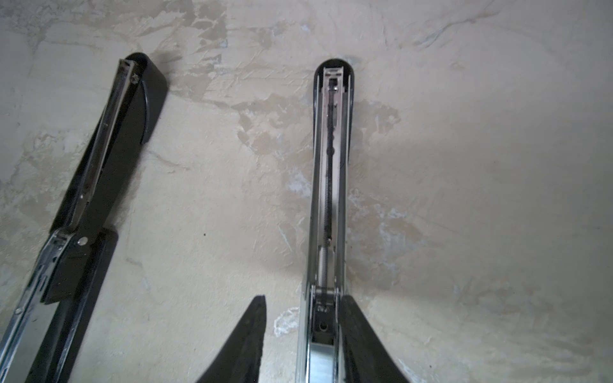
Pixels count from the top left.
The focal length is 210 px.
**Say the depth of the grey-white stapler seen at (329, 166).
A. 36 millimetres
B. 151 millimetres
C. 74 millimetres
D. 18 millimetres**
B

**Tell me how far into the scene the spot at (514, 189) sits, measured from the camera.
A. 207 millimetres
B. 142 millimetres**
B

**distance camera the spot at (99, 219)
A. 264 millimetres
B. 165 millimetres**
B

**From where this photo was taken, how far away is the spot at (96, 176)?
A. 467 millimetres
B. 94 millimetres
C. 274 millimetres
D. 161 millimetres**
D

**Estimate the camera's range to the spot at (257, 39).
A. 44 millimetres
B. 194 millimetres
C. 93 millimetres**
B

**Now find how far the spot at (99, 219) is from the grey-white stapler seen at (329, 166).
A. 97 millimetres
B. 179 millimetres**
B

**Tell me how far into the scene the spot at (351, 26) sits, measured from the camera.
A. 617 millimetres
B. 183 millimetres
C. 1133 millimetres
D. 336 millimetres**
B

